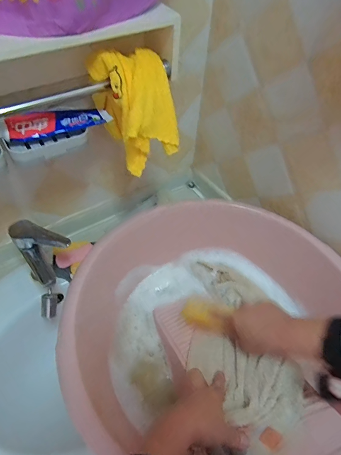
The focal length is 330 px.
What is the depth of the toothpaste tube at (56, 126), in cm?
51.4
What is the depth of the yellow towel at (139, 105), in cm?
52.7
